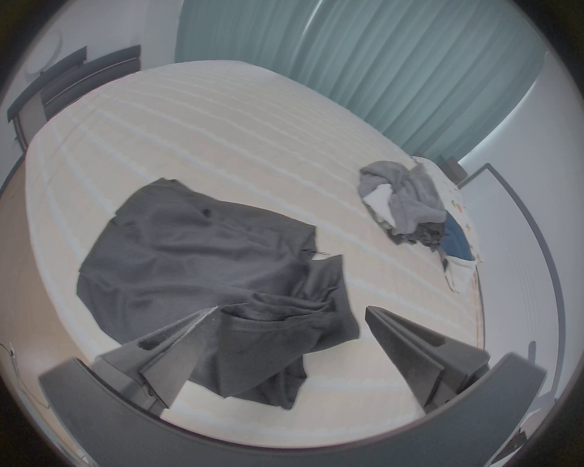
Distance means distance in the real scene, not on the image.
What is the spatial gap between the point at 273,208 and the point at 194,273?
0.15 metres

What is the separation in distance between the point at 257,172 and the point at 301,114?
1.319 feet

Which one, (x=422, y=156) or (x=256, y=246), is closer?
(x=256, y=246)

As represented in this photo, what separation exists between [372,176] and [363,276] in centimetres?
27.5

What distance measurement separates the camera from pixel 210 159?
0.805ft

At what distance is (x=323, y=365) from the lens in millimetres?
162

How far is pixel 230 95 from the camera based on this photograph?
39.9 centimetres

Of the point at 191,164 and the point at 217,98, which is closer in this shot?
the point at 191,164

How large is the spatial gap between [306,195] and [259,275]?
0.18m

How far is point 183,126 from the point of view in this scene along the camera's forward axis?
0.860 feet

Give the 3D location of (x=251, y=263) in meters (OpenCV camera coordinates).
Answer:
(-0.045, 0.034, 0.175)

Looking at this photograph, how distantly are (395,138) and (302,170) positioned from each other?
1408 millimetres

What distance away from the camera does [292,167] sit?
0.31 meters

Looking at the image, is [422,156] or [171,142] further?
[422,156]

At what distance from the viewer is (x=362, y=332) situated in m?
0.20

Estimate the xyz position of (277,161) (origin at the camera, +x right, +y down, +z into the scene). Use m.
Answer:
(-0.027, -0.145, 0.303)

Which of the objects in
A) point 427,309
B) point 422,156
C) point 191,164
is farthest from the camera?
point 422,156

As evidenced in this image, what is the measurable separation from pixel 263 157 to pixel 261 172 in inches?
1.91

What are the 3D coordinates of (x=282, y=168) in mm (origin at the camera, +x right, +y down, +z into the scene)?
(-16, -127, 298)

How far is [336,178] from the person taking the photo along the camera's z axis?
350 mm

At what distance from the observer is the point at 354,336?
172 mm

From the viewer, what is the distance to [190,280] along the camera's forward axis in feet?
0.45

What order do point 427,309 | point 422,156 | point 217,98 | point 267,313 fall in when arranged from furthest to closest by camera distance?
point 422,156
point 217,98
point 427,309
point 267,313
